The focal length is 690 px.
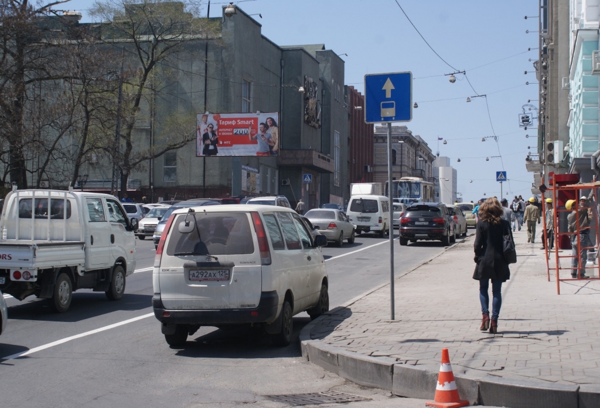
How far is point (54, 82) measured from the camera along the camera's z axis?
27.1 metres

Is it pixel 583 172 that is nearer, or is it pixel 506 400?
pixel 506 400

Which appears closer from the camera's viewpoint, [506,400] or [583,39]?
[506,400]

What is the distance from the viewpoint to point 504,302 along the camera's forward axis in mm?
11047

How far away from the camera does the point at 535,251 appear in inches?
937

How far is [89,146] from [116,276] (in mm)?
21096

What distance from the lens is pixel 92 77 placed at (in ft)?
93.4

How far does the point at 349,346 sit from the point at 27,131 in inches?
854

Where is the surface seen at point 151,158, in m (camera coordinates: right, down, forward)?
(-9.50, -2.89, 43.91)

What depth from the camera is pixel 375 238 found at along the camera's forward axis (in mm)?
33875

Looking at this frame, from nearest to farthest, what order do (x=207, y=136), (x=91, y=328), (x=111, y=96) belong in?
(x=91, y=328) < (x=111, y=96) < (x=207, y=136)

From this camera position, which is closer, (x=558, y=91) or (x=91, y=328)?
(x=91, y=328)

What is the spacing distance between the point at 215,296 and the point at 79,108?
930 inches

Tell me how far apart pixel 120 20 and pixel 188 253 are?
38283 mm

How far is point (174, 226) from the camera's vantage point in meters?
8.30

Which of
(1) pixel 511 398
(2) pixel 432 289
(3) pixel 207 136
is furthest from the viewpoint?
(3) pixel 207 136

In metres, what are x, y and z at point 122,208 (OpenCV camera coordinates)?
(-3.41, 0.09, 13.21)

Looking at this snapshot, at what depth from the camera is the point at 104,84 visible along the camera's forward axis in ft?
96.7

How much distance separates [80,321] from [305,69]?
168 ft

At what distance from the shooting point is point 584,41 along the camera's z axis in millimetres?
20219

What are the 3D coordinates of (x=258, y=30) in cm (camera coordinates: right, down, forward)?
(-321, -1328, 5256)

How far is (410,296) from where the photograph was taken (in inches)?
477

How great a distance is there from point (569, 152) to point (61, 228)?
22.4 m
